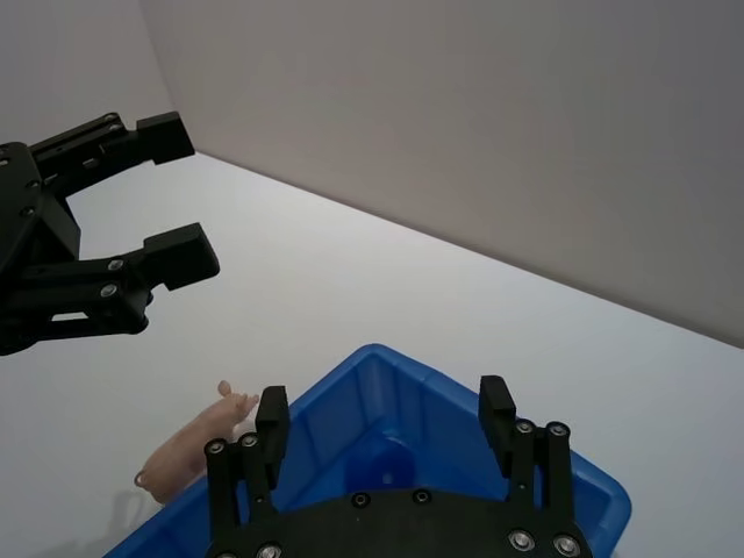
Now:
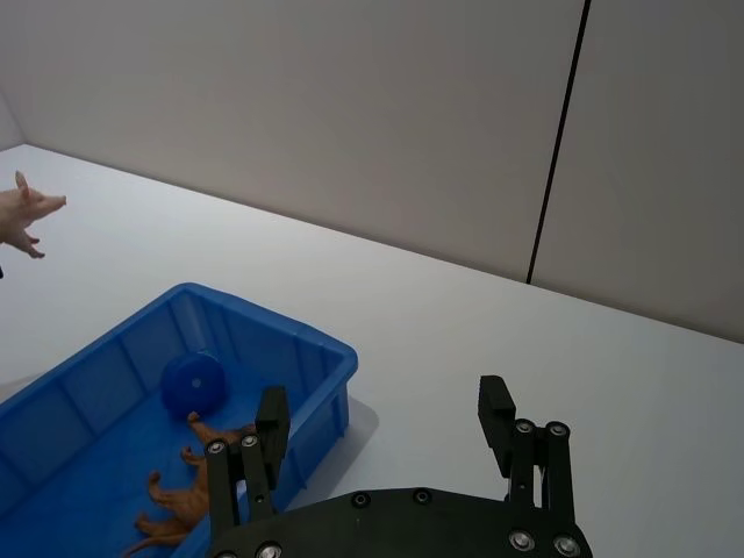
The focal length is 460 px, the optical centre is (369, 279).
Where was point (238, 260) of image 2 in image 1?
[409, 300]
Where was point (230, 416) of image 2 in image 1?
hidden
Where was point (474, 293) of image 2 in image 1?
[728, 382]
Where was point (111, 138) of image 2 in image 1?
[271, 148]
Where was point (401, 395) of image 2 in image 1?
[649, 533]
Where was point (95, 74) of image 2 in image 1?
[265, 84]
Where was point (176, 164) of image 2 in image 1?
[336, 179]
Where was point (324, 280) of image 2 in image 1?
[515, 338]
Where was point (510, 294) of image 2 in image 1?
out of view
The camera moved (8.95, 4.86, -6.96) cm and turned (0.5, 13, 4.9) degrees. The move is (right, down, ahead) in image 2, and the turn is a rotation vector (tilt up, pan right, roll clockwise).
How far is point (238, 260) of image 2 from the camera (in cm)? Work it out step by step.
Same point in image 1: (409, 300)
Lens distortion: small
Corrected for the turn = (409, 300) rotated by (-0.5, -13, -4.9) degrees = (306, 305)
Disparity in x = 306 - 238 = 68 px
Pixels from centre = 306 - 369 = -63 px
Depth = (focal length × move right - pixels from centre × move ahead) / disparity = (460 × 8.95 - (-63) × (-6.96)) / 68 = (4117 - 438.48) / 68 = 3678.52 / 68 = 54.1 cm
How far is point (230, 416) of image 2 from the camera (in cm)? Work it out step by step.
Same point in image 1: hidden, so can't triangulate
Depth ≈ 35.7 cm
